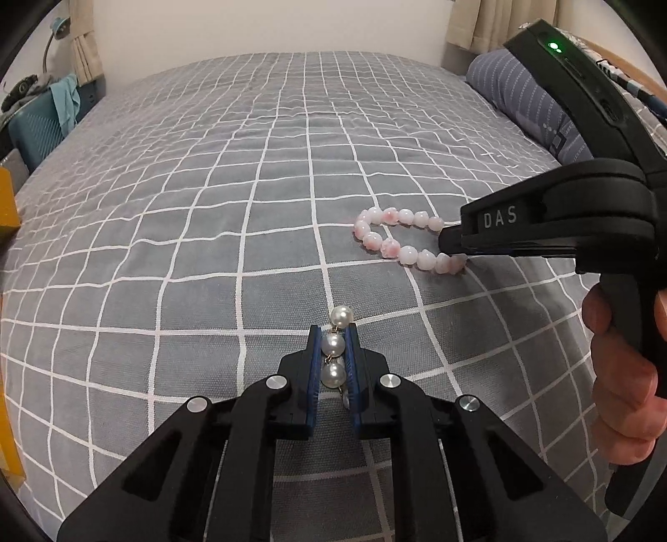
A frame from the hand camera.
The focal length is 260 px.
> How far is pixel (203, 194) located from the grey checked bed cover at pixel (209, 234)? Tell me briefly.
They're about 0.058 m apart.
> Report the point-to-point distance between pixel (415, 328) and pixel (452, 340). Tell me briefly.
Looks like 0.022 m.
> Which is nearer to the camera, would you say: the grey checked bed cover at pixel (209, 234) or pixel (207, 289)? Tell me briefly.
Pixel (207, 289) is closer to the camera.
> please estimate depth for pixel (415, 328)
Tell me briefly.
It's roughly 0.126 m from the lens.
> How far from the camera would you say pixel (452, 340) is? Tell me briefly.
That's 0.123 m.
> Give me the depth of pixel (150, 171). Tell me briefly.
Around 0.228 m.
